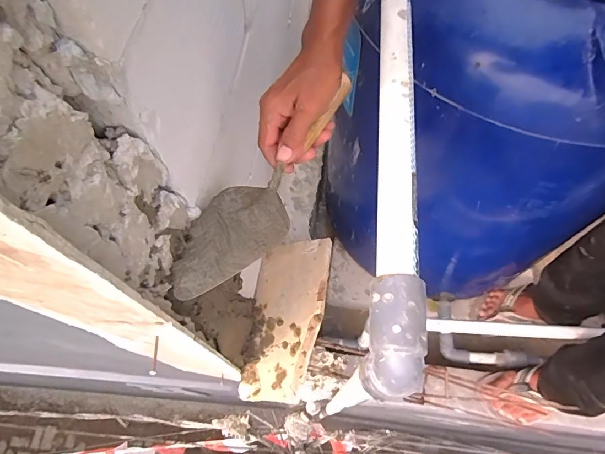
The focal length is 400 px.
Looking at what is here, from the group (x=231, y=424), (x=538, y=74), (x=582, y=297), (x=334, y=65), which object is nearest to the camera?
(x=334, y=65)

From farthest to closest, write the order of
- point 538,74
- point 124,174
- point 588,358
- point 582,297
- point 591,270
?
point 582,297, point 591,270, point 588,358, point 538,74, point 124,174

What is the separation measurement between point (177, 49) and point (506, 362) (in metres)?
0.985

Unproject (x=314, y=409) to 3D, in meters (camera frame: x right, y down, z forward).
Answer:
(0.028, 0.432, 0.941)

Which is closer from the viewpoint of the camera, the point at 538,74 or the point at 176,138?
the point at 176,138

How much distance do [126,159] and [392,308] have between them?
0.737 feet

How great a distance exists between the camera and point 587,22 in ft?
1.491

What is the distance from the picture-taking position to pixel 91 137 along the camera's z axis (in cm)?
25.7

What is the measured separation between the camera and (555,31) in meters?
0.466

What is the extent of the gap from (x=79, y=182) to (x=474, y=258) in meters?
0.882

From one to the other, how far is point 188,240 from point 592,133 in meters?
0.492

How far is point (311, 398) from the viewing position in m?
0.919

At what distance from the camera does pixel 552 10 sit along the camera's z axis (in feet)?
1.534

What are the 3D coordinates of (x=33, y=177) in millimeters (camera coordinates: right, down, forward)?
(-148, -27, 219)

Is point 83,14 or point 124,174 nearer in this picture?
point 83,14

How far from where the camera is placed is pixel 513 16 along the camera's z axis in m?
0.480

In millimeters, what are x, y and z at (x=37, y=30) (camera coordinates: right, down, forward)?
(-145, -107, 217)

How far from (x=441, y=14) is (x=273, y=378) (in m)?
0.647

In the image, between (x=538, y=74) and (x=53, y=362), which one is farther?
(x=53, y=362)

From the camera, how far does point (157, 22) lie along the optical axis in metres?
0.293

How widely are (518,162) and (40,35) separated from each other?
558mm

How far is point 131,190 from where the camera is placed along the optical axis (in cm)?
31.9

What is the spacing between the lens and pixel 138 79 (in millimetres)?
280
